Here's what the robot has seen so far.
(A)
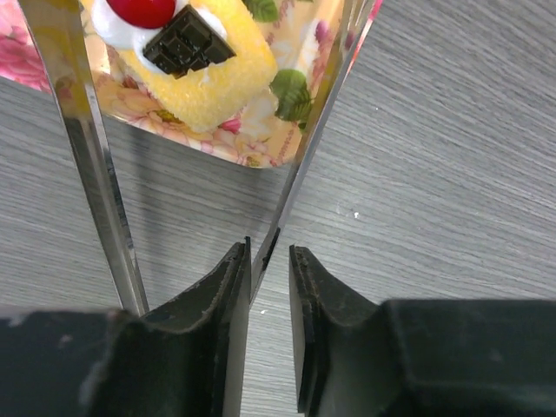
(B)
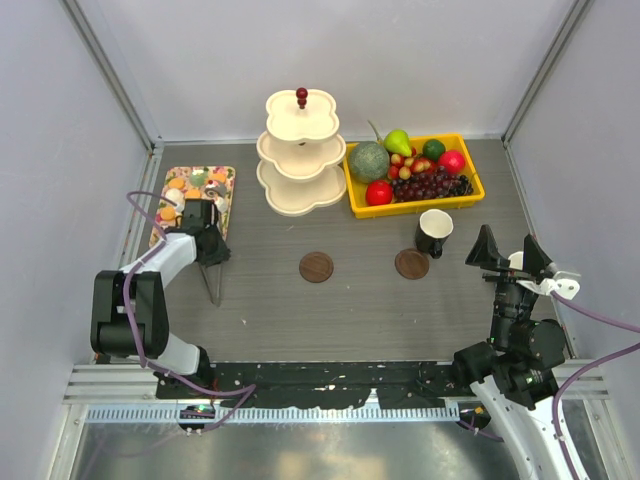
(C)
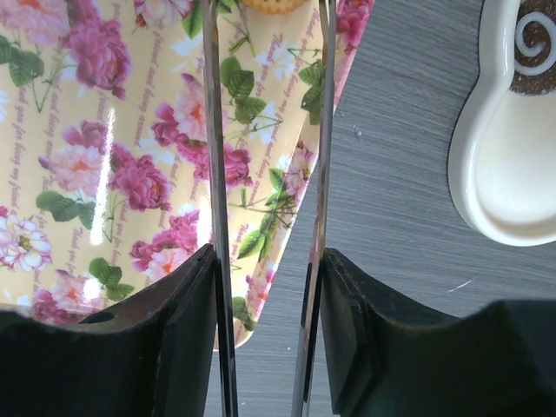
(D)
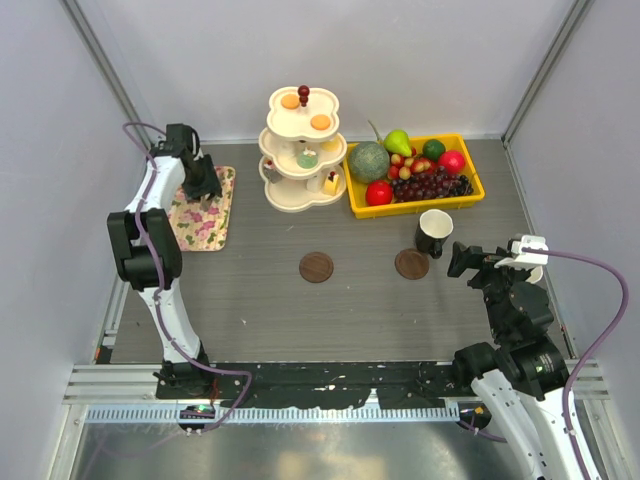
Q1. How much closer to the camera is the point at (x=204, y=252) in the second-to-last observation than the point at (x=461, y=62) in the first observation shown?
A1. 2.2 cm

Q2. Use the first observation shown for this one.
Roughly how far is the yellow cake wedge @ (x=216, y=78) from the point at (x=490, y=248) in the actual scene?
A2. 18.1 cm

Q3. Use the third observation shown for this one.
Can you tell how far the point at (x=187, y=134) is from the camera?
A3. 19.7 cm

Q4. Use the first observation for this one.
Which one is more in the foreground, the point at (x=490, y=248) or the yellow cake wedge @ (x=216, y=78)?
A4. the yellow cake wedge @ (x=216, y=78)

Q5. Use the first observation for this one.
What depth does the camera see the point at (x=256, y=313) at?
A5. 18.7 cm

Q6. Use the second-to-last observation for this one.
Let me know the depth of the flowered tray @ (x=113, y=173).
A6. 19.8 cm

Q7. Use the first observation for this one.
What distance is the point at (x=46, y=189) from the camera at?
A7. 14.4 cm

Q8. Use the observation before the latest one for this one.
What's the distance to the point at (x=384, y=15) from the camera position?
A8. 19.5 cm

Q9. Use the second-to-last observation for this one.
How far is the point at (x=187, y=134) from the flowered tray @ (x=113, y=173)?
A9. 4.9 cm

